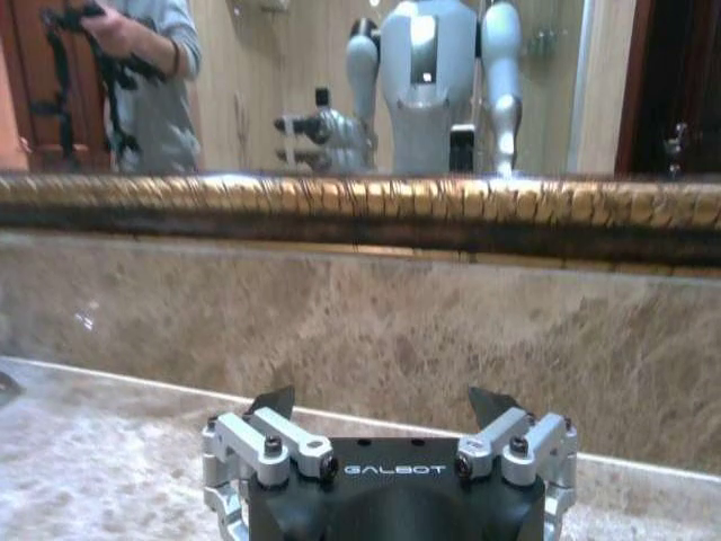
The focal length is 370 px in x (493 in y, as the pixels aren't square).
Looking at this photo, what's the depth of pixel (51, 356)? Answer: about 44.6 cm
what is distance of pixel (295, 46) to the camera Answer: about 236.4 cm
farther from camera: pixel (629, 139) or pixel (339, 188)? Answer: pixel (629, 139)
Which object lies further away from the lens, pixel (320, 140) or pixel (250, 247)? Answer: pixel (320, 140)
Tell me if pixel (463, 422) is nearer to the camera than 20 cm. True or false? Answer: false
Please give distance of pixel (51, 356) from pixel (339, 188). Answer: about 40.6 cm
